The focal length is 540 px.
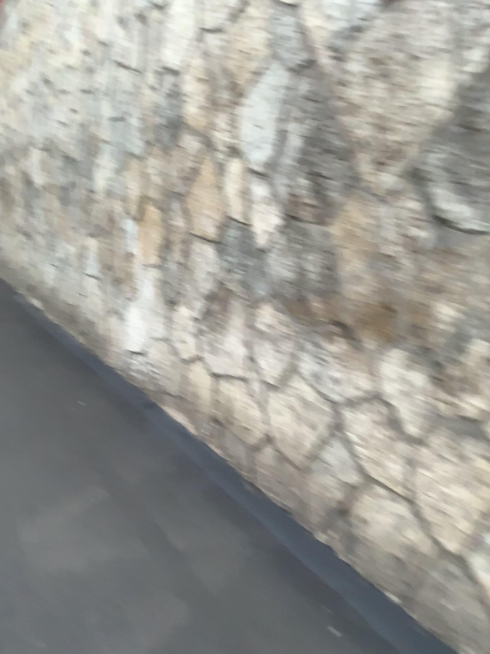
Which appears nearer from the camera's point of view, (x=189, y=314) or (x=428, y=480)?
(x=428, y=480)

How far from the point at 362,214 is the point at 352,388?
26.8 inches

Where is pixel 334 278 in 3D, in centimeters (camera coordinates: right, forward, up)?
(36, 217, 17)

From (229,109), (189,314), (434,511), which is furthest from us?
(189,314)

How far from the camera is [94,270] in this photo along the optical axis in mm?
4980

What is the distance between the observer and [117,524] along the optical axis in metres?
2.50

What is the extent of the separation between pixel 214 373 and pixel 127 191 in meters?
1.72

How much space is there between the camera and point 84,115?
4.83 metres

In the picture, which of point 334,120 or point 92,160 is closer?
point 334,120

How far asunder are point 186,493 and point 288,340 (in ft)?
3.21

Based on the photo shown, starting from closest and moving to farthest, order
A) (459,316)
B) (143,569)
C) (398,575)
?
(459,316), (398,575), (143,569)

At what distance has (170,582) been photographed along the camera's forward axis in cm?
213

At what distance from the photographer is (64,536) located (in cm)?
241

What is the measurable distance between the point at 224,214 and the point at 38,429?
1.86 meters

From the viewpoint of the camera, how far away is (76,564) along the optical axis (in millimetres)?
2227

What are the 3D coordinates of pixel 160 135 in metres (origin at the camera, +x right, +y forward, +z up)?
(-0.53, 3.45, 1.18)

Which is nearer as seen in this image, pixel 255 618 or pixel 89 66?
pixel 255 618

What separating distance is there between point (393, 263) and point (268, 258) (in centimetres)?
79

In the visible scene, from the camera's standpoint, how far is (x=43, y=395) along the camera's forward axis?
4.04 m

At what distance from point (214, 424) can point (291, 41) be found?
2058 mm

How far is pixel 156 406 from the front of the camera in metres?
3.90

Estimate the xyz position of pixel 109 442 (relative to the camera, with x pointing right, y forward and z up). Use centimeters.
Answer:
(-83, 332, -75)

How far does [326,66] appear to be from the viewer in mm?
2080
